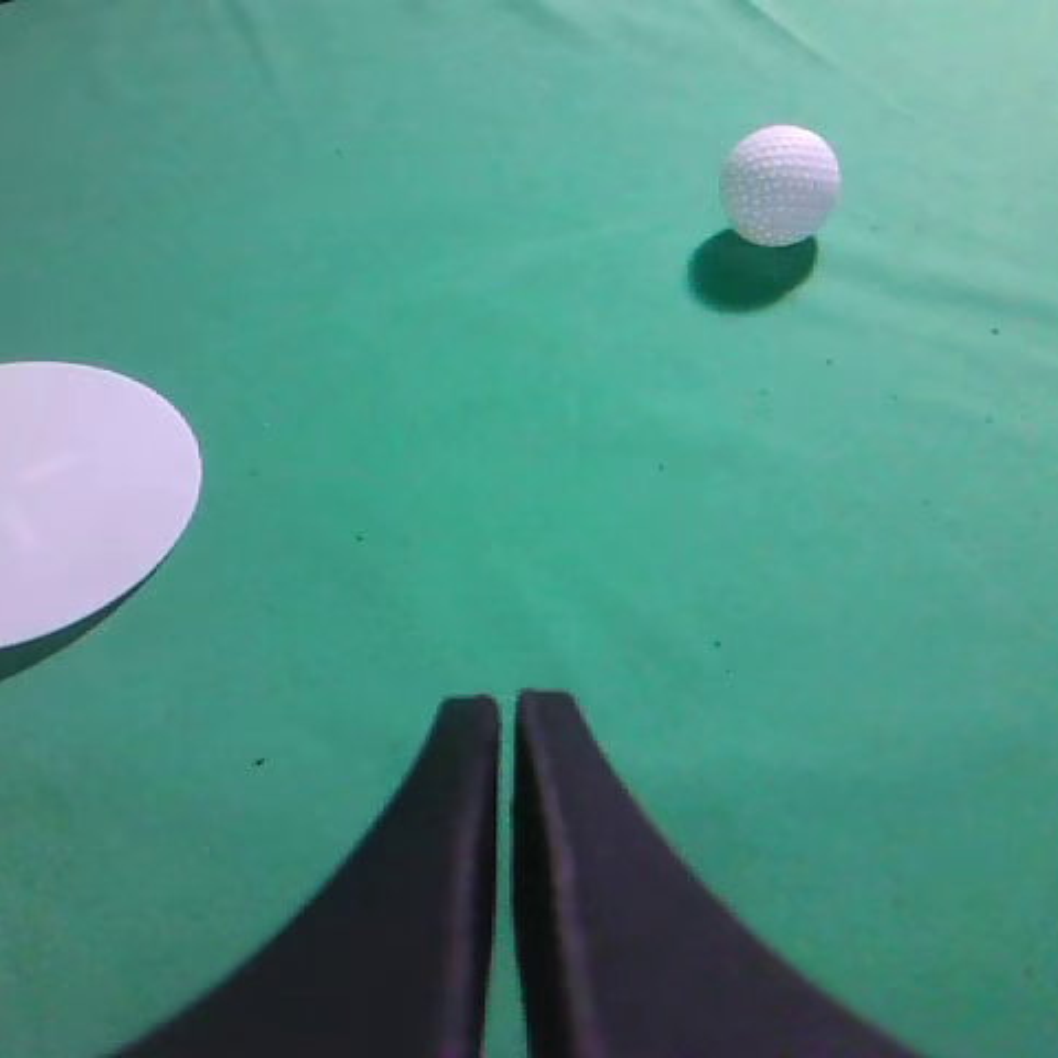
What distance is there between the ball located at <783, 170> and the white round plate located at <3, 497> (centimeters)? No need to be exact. Just about 27 centimetres.
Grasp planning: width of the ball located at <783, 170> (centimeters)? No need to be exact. The ball located at <783, 170>: about 4 centimetres.
